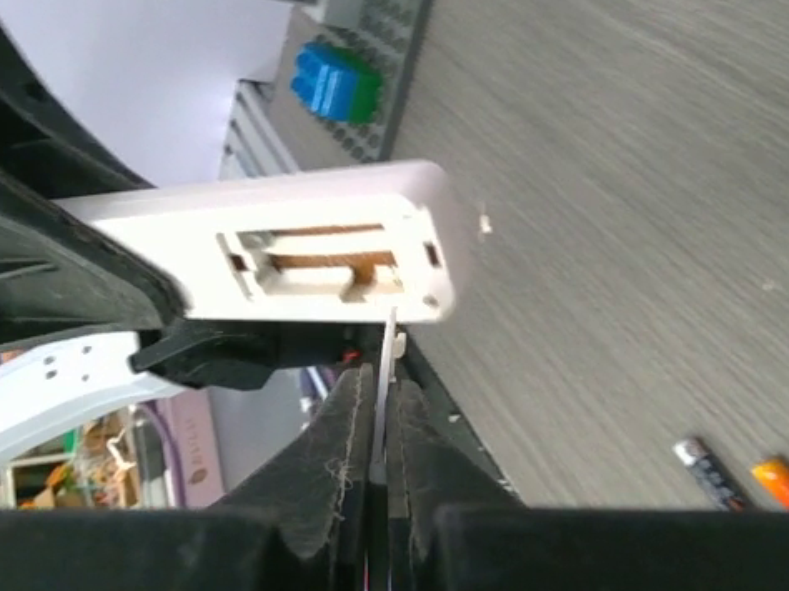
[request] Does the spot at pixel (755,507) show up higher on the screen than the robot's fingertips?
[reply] No.
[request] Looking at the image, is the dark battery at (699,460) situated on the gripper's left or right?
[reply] Right.
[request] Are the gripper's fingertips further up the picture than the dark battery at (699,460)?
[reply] Yes.
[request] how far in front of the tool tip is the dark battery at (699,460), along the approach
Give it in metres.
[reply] 0.050 metres.
